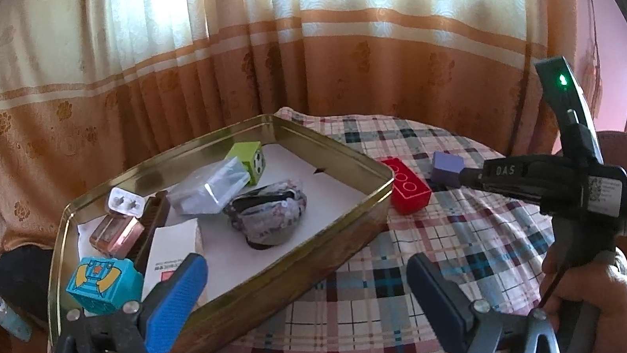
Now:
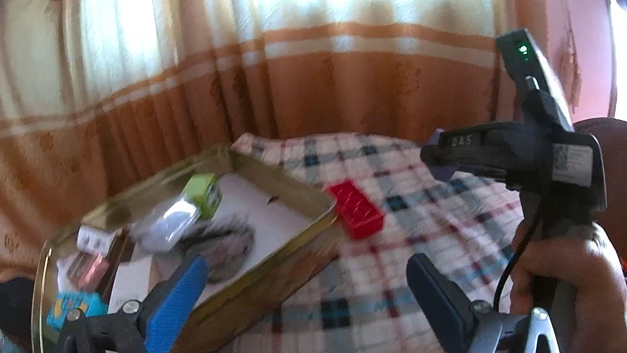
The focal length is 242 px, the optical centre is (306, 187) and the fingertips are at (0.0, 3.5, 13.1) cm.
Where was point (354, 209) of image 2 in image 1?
[404, 183]
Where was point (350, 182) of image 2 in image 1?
[397, 159]
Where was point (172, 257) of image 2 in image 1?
[215, 223]
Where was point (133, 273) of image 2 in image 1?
[174, 237]
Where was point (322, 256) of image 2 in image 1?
[377, 225]
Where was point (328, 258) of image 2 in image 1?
[379, 228]
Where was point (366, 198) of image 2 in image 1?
[414, 175]
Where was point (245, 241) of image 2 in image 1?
[300, 207]
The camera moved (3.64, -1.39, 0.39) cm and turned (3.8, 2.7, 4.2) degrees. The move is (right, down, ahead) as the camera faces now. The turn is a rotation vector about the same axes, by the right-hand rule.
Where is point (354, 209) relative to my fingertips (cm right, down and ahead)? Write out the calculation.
In image 1: (404, 183)
Lens distortion: too large to triangulate
Depth by eye ≈ 21.0 cm
Right of the camera ≈ 4.3 cm
Down from the camera ≈ 2.0 cm
Offset = (right, down, depth) − fingertips = (4.3, 2.0, 21.0) − (0.0, 3.5, 13.1) = (4.3, -1.5, 7.9) cm
Is that point where the fingertips would close? no
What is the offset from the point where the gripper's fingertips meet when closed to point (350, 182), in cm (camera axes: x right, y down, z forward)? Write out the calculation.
In image 1: (397, 159)
Lens distortion: too large to triangulate
Depth by eye ≈ 24.1 cm
Right of the camera = (x − centre x) × depth / focal length = (350 − 306) × 24.1 / 242 = 4.4 cm
Down from the camera = (y − centre y) × depth / focal length = (182 − 187) × 24.1 / 242 = -0.5 cm
Offset = (right, down, depth) − fingertips = (4.4, -0.5, 24.1) − (0.0, 3.5, 13.1) = (4.4, -4.0, 11.0) cm
Is that point where the fingertips would close? no
